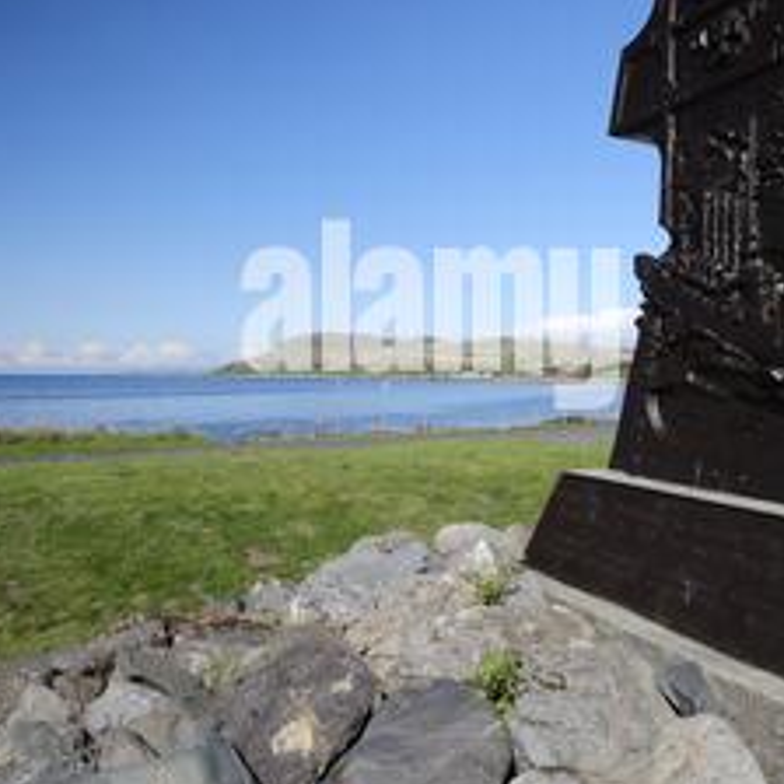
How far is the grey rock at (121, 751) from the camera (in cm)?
372.0
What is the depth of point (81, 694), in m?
4.732
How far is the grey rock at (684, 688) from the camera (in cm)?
424.6
